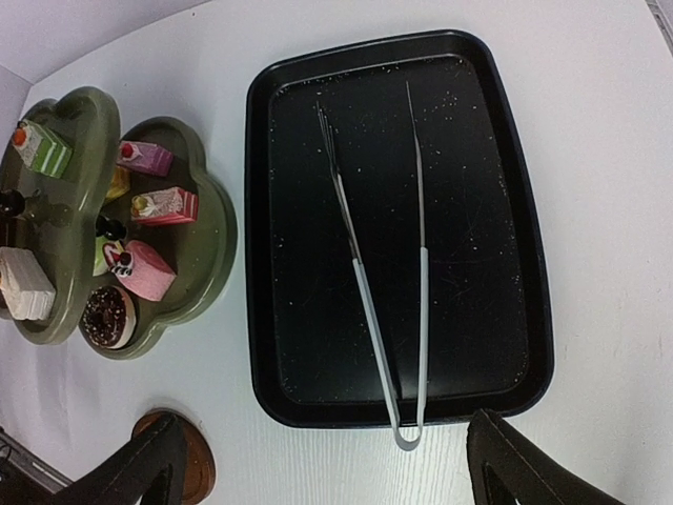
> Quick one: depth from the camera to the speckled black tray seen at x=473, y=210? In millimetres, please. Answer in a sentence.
Measured from the camera, the speckled black tray seen at x=473, y=210 is 283 mm away.
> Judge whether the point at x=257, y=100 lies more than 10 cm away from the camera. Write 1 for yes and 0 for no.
1
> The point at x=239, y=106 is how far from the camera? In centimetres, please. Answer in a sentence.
The distance between the lens and the point at x=239, y=106 is 36.5 cm.
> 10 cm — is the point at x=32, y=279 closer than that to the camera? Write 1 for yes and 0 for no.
0
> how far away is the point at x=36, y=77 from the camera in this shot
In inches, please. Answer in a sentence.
The distance from the camera to the point at x=36, y=77 is 21.2 in.
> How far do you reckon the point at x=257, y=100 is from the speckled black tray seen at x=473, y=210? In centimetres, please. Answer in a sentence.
The estimated distance from the speckled black tray seen at x=473, y=210 to the point at x=257, y=100 is 23.2 cm.
